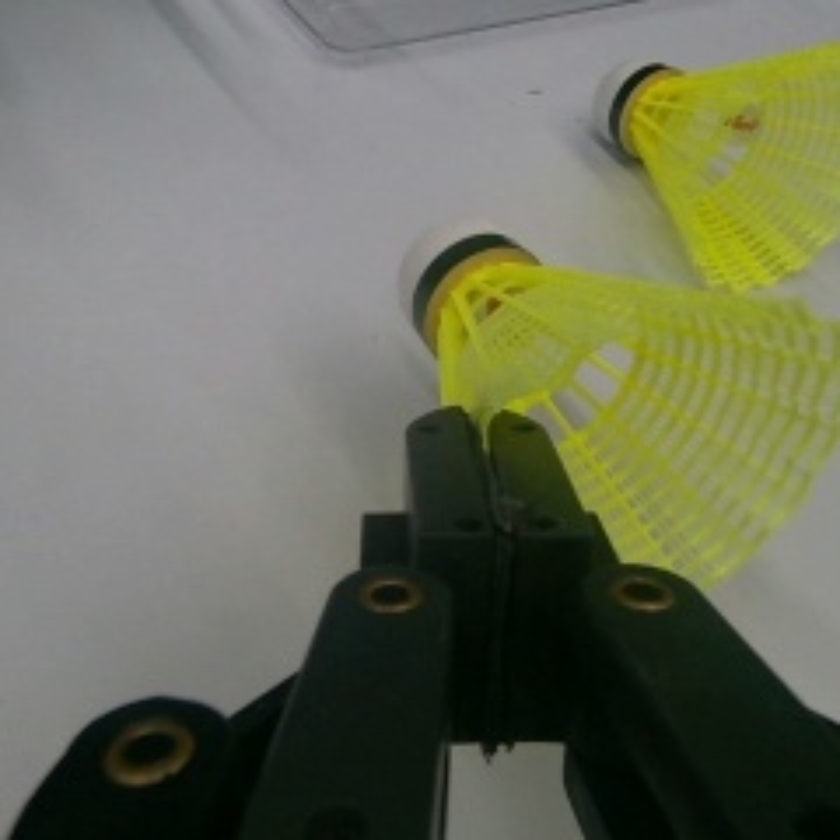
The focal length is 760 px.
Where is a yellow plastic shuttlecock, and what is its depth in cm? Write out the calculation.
Position in the image: (757, 134)
Edges: (743, 63), (766, 282)
Span in the image = √((766 − 743)² + (282 − 63)²) = 220 px
Real span ≈ 6.0 cm
Depth = focal length × real span / span in the image = 760 × 6.0 / 220 = 20.7 cm
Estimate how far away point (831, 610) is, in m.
0.157
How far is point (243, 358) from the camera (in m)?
0.175
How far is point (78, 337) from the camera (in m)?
0.171
